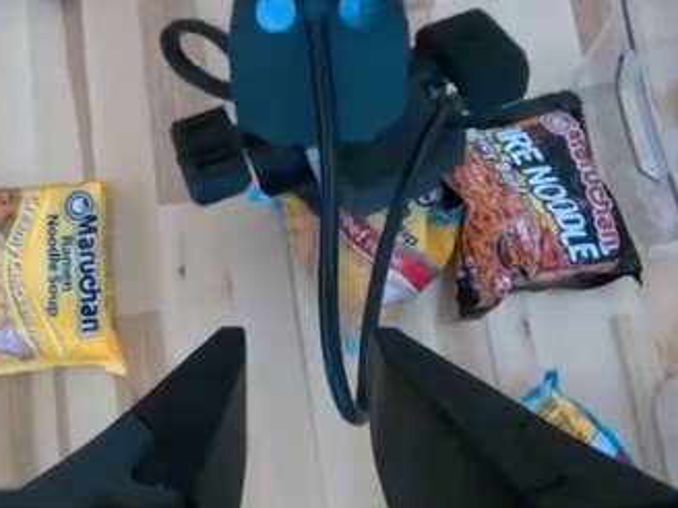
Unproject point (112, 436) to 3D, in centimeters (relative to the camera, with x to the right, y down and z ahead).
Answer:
(-2.3, 1.9, 6.6)

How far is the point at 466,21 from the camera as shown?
0.361 m

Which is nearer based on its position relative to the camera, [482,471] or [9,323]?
[482,471]

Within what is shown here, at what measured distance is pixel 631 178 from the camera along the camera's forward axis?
475 millimetres

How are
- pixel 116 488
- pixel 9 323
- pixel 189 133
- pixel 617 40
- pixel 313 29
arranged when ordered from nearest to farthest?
1. pixel 116 488
2. pixel 313 29
3. pixel 189 133
4. pixel 9 323
5. pixel 617 40

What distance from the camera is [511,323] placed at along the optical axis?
46.0 cm

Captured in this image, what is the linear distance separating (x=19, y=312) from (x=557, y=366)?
1.164 ft

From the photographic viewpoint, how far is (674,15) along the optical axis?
49.6 cm

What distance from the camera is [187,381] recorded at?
0.268ft

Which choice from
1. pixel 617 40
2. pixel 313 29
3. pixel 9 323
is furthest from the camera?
pixel 617 40

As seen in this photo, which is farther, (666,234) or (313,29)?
(666,234)

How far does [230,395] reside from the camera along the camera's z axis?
0.078 metres

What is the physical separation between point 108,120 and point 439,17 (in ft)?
0.832

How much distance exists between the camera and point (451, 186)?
1.444 ft

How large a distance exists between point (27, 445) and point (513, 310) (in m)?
0.344

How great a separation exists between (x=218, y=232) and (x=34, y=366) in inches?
6.09

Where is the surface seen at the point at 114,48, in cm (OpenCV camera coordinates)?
(-17.0, -15.6, 48.7)

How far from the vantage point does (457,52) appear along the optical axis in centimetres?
34.6

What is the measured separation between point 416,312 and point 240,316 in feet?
0.389

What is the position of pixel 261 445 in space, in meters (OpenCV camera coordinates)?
(-0.053, 0.127, 0.444)

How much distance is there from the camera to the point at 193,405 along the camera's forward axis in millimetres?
74

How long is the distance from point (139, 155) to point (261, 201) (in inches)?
3.92

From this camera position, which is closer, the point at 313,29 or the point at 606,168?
the point at 313,29
